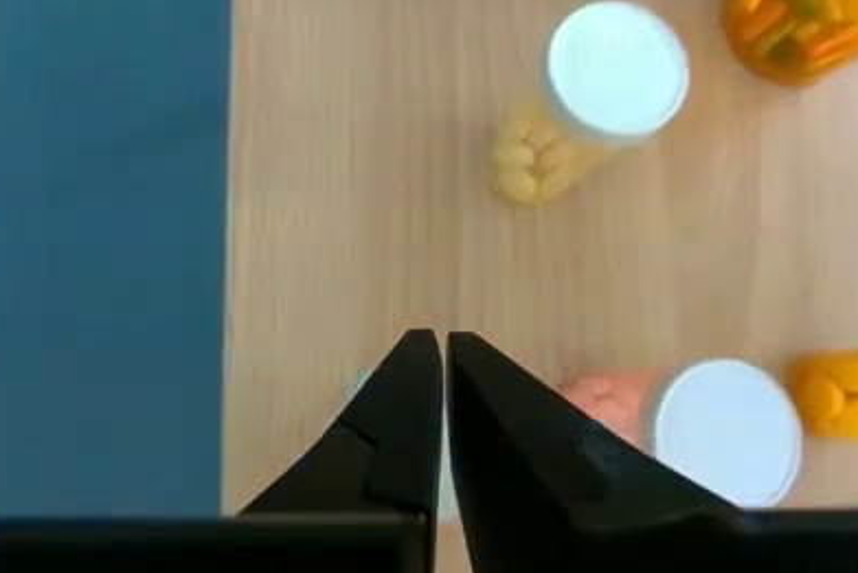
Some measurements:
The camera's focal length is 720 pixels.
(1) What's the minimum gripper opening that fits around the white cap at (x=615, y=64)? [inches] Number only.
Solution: 1.1
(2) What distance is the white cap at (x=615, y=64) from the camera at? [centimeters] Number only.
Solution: 13.2
